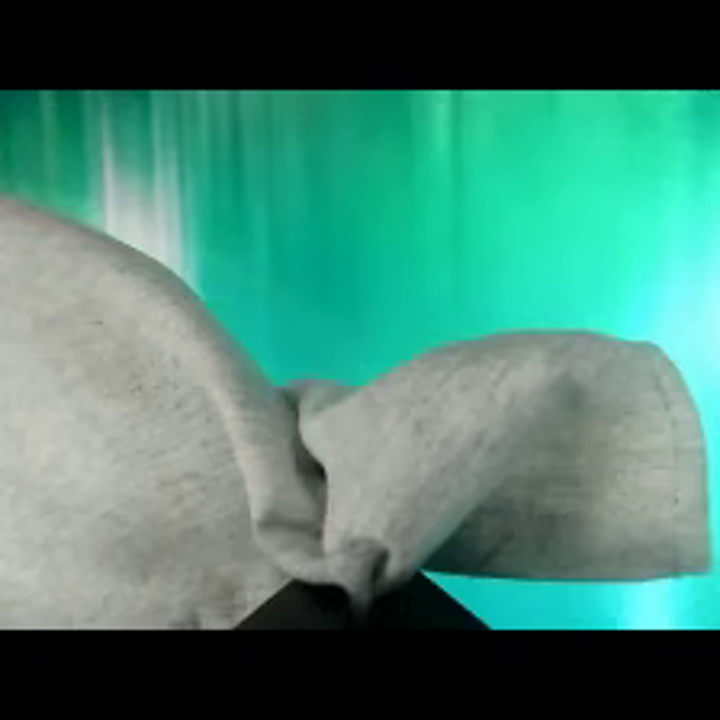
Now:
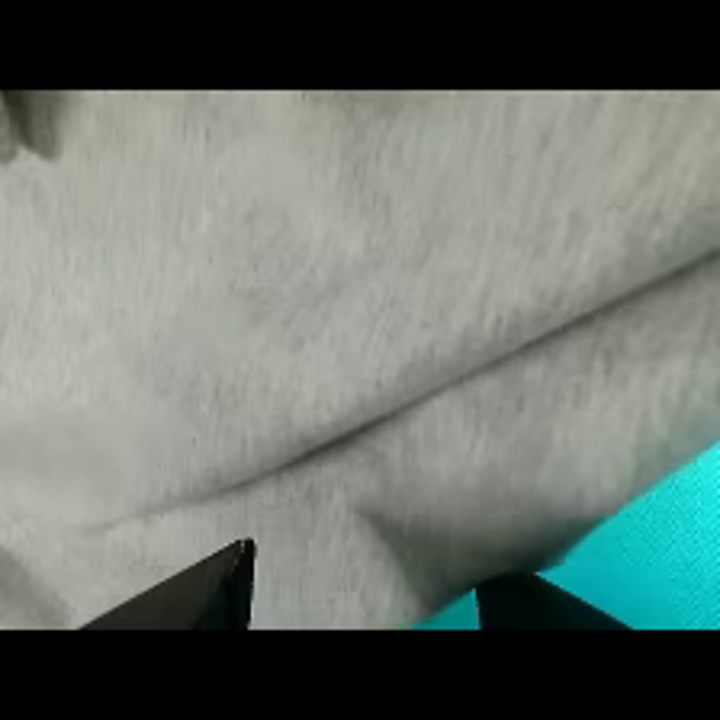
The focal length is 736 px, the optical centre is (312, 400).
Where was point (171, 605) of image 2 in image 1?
on the gripper
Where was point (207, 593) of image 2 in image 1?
on the gripper
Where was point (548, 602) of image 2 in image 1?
on the gripper
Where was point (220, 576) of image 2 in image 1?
on the gripper
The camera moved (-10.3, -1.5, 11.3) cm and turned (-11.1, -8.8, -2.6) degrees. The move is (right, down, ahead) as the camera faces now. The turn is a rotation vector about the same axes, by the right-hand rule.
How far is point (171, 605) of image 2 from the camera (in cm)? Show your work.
Match in image 1: it moves with the camera, so can't triangulate
Depth by eye ≈ 14.7 cm
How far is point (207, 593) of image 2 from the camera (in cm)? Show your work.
Match in image 1: it moves with the camera, so can't triangulate
Depth by eye ≈ 15.8 cm
